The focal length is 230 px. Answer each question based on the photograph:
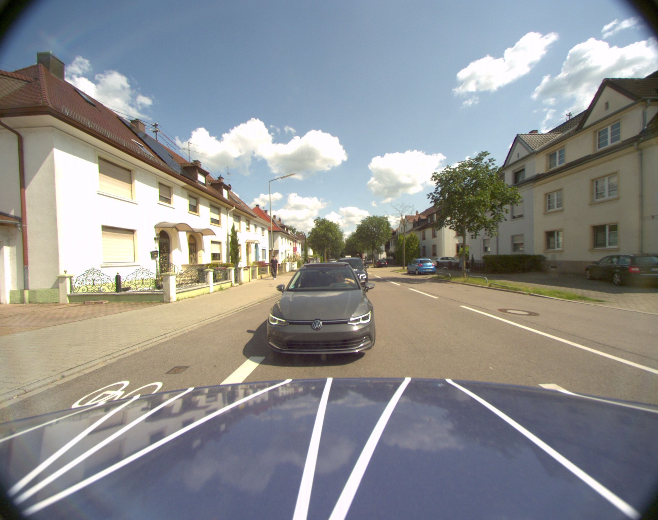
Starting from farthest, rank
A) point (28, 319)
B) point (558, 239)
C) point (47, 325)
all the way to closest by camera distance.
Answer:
point (558, 239) → point (28, 319) → point (47, 325)

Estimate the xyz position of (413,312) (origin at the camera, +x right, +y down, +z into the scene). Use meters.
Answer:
(2.50, 1.49, 6.95)

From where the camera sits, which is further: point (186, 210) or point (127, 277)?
point (186, 210)

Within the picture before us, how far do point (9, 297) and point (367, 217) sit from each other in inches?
1837

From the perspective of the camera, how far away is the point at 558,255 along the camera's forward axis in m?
17.1

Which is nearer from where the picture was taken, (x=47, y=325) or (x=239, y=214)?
(x=47, y=325)

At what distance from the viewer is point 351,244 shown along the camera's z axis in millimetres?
64408

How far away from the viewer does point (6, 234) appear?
25.8 ft

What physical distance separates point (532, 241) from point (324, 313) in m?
23.3

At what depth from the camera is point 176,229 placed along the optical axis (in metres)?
13.7

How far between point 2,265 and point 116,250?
2.95 meters

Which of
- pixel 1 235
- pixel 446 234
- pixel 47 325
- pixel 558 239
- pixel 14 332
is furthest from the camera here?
pixel 446 234

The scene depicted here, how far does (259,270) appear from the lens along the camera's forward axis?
1696 centimetres

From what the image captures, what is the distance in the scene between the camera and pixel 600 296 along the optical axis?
29.2 ft

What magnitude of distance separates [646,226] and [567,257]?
4.53 meters

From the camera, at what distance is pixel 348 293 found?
17.6 feet

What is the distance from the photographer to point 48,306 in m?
7.88

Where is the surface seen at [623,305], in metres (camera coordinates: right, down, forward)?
(9.65, 1.41, 7.62)

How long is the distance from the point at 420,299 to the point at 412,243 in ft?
98.9

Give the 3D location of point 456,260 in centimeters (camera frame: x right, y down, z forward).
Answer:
(1632, -32, 2986)

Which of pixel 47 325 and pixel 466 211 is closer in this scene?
pixel 47 325

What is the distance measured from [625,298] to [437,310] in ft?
25.3

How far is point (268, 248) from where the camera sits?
32798 millimetres
